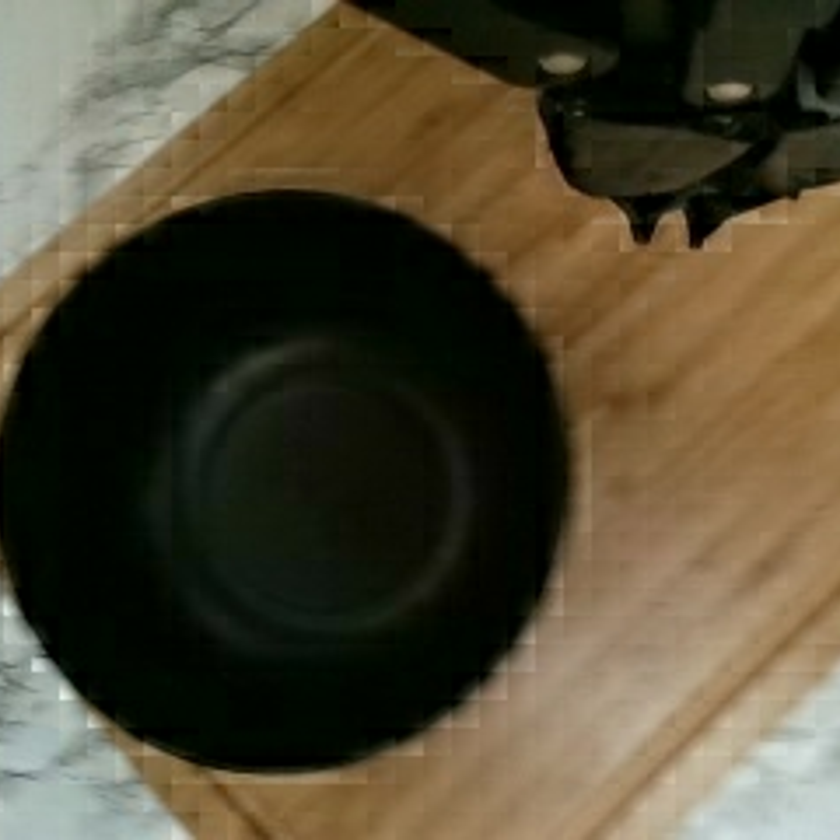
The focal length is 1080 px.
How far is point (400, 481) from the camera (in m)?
0.373
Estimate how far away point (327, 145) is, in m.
0.408
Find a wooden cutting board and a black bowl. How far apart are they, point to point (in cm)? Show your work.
Wooden cutting board: pixel (827, 376), depth ≈ 37.4 cm
Black bowl: pixel (281, 477), depth ≈ 37.6 cm
Difference across the image ≈ 19.2 cm
Depth difference = 37.6 - 37.4 = 0.2 cm
Distance = √(difference across the image² + depth difference²) = √(19.2² + 0.2²) = 19.2 cm
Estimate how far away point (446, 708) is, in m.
0.297
